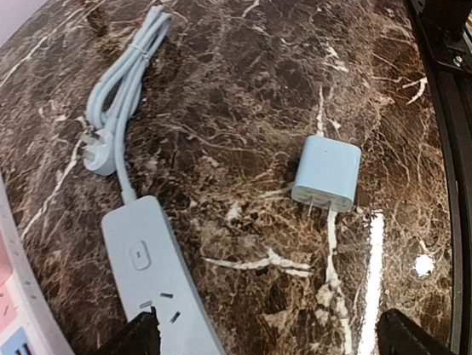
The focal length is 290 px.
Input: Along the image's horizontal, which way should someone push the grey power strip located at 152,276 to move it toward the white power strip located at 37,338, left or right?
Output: left
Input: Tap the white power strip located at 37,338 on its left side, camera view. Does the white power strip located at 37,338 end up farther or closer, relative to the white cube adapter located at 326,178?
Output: closer
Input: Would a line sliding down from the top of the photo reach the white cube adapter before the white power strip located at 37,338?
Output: yes
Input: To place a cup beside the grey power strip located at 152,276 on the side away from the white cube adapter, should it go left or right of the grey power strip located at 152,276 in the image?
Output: left
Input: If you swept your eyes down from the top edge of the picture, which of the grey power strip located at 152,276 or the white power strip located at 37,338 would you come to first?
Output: the grey power strip
